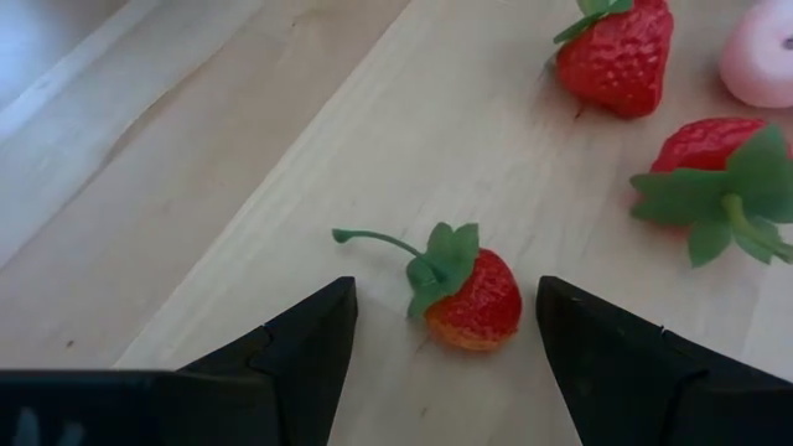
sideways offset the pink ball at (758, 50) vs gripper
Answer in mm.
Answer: 96mm right.
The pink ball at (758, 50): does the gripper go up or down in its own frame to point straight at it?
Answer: Up.
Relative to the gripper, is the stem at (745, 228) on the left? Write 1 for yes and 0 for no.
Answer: 0
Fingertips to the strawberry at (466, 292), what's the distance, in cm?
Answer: 1.4cm.
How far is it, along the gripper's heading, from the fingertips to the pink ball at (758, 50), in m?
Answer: 0.032m.
